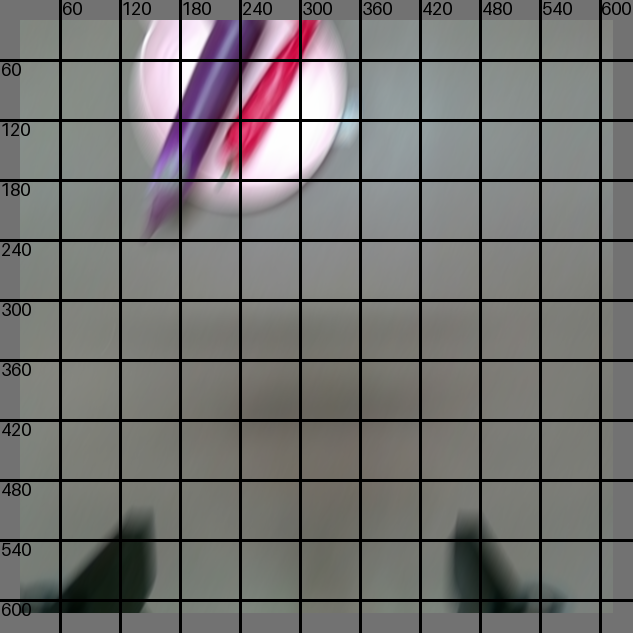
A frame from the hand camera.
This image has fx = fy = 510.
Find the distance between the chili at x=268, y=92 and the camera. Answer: The camera is 48.5 cm from the chili at x=268, y=92.
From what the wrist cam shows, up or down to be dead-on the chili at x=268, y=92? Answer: Move up in the image.
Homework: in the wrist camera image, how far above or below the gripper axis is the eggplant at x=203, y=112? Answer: About 24.5 cm up.
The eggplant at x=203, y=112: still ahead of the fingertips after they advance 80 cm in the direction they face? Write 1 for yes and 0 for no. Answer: 0
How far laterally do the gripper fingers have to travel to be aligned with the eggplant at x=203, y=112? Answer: From here, 11.2 cm to the left.
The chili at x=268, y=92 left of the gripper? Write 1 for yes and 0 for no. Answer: 1
